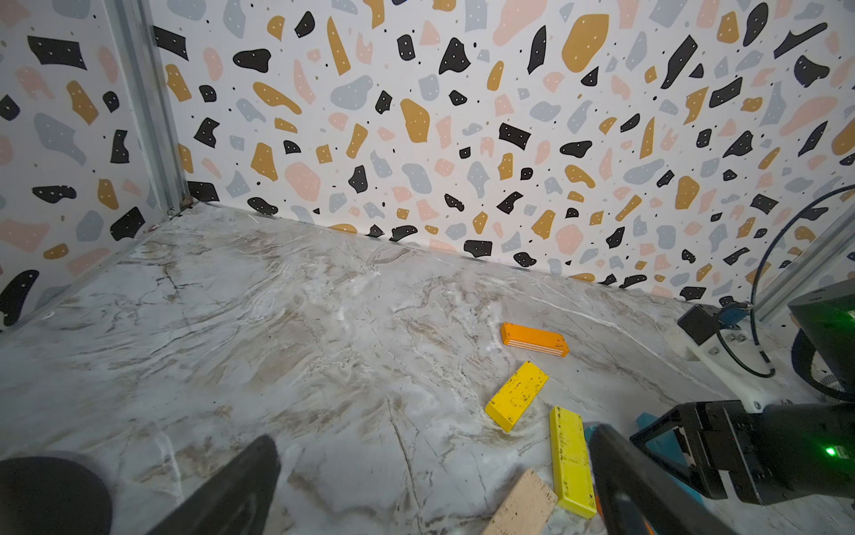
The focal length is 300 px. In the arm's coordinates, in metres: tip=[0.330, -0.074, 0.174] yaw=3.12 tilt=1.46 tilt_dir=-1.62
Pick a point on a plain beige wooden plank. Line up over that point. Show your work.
Plain beige wooden plank: pixel (521, 517)
Going straight down, the gripper lands: below the image
Offset right in the image ~ 0.113 m
Offset up in the image ~ 0.046 m
Image right, in the arm's axes = (cos(yaw), sin(yaw)) = (cos(3.12), sin(3.12)) = (-1.000, 0.022)
Image up, in the arm's axes = (-sin(yaw), cos(yaw)) = (-0.022, -1.000)
Move = offset right * image right + offset up * image up = 0.113 * (-1.000, 0.022) + 0.046 * (-0.022, -1.000) = (-0.114, -0.044) m
New position = tip + move = (0.330, -0.074) + (-0.114, -0.044) = (0.216, -0.118) m
Length of the move = sqrt((-0.114)**2 + (-0.044)**2) = 0.122 m
Lined up before moving (within 0.02 m)? 0.122 >= 0.02, so no
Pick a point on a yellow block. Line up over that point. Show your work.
Yellow block: pixel (509, 404)
Going straight down, the gripper lands: below the image
Offset right in the image ~ 0.125 m
Offset up in the image ~ 0.138 m
Image right, in the arm's axes = (cos(yaw), sin(yaw)) = (cos(3.12), sin(3.12)) = (-1.000, 0.022)
Image up, in the arm's axes = (-sin(yaw), cos(yaw)) = (-0.022, -1.000)
Move = offset right * image right + offset up * image up = 0.125 * (-1.000, 0.022) + 0.138 * (-0.022, -1.000) = (-0.128, -0.135) m
New position = tip + move = (0.330, -0.074) + (-0.128, -0.135) = (0.202, -0.209) m
Length of the move = sqrt((-0.128)**2 + (-0.135)**2) = 0.186 m
Lined up before moving (within 0.02 m)? 0.186 >= 0.02, so no
